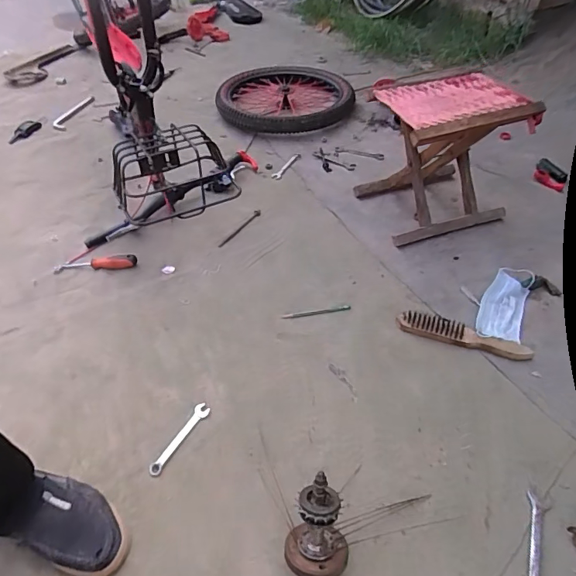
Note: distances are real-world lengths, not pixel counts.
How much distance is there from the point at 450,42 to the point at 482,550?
1.792 meters

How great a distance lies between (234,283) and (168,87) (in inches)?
42.69

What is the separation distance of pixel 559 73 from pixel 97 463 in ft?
6.112

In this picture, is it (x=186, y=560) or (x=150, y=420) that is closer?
(x=186, y=560)

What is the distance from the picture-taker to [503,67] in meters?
1.670

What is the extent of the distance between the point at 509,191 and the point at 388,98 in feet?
1.560

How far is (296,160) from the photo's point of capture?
53.07 inches

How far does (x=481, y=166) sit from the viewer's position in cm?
125.7

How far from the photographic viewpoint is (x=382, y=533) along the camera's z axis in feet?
2.131

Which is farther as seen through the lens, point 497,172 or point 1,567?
point 497,172

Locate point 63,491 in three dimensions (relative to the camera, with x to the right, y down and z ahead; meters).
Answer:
(-0.337, 0.305, 0.662)

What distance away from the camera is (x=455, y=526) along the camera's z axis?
26.21 inches

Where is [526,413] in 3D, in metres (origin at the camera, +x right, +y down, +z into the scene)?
(0.421, 0.222, 0.778)

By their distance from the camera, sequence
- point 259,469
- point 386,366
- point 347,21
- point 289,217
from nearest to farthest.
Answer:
1. point 259,469
2. point 386,366
3. point 289,217
4. point 347,21

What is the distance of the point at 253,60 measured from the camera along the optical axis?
1935mm

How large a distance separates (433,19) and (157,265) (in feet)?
5.347

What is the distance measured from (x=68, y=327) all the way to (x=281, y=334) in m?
0.469

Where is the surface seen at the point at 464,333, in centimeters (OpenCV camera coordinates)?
(35.0, 9.0, 87.8)

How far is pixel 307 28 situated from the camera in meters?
2.020

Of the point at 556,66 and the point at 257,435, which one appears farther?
the point at 556,66

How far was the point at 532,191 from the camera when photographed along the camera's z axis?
1.202 m

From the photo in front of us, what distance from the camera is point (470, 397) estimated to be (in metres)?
0.807

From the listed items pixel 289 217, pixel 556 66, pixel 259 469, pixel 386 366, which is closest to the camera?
pixel 259 469
